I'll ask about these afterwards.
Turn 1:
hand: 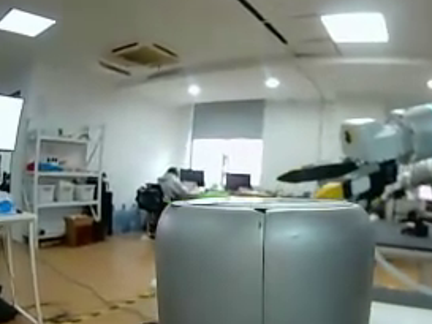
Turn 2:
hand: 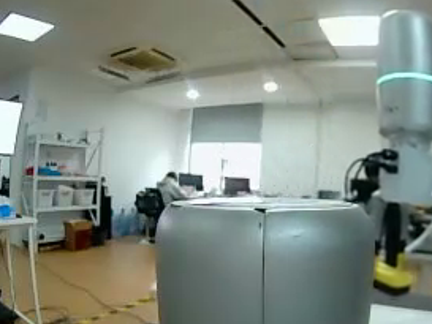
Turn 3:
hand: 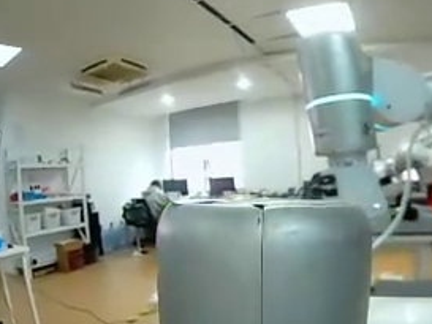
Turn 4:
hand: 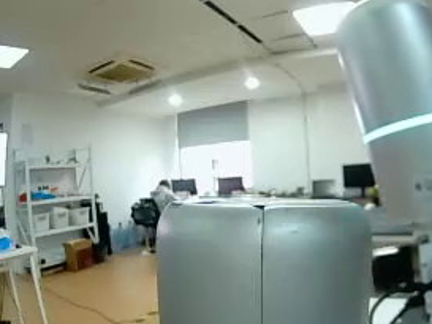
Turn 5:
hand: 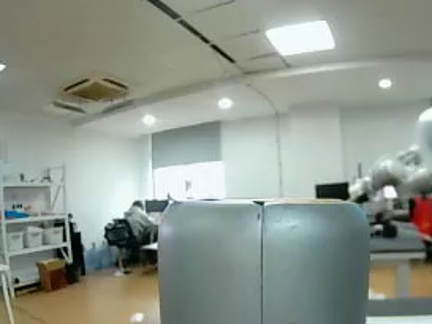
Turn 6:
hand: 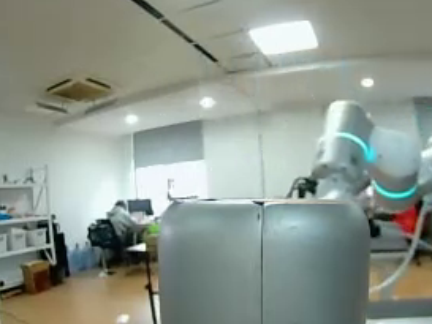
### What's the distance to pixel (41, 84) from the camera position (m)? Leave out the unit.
3.71

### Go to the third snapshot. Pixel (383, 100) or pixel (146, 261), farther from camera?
pixel (146, 261)

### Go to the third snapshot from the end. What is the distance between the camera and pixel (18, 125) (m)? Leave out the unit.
4.29

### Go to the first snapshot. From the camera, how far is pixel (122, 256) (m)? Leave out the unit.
3.80

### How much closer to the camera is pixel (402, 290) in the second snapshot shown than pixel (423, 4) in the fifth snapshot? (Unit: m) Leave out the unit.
1.92

